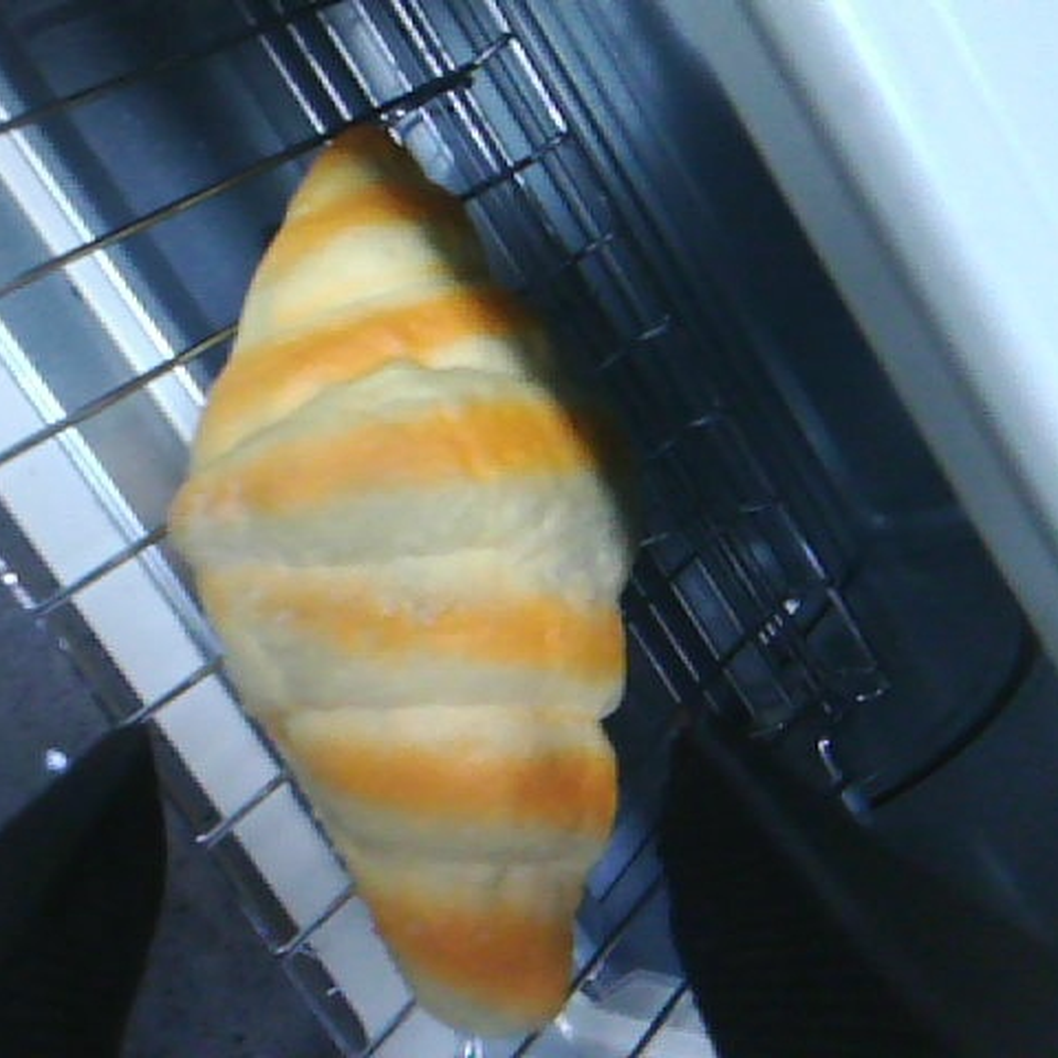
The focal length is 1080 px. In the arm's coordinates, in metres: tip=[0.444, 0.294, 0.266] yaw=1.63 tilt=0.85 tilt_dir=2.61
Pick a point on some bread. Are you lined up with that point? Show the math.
Bread: at (397, 523)
Where the gripper would land, going straight down: (131, 835)
Error right in the picture ≈ 0.006 m
Error up in the picture ≈ 0.038 m
Picture right, in the arm's axes = (cos(yaw), sin(yaw)) = (cos(1.63), sin(1.63)) = (-0.059, 0.998)
Picture up, in the arm's axes = (-sin(yaw), cos(yaw)) = (-0.998, -0.059)
Move = error right * picture right + error up * picture up = 0.006 * (-0.059, 0.998) + 0.038 * (-0.998, -0.059) = (-0.038, 0.004) m
New position = tip + move = (0.444, 0.294) + (-0.038, 0.004) = (0.406, 0.298) m
Distance to move = sqrt((-0.038)^2 + 0.004^2) = 0.038 m
Lined up (within 0.02 m)? 0.038 >= 0.02, so no
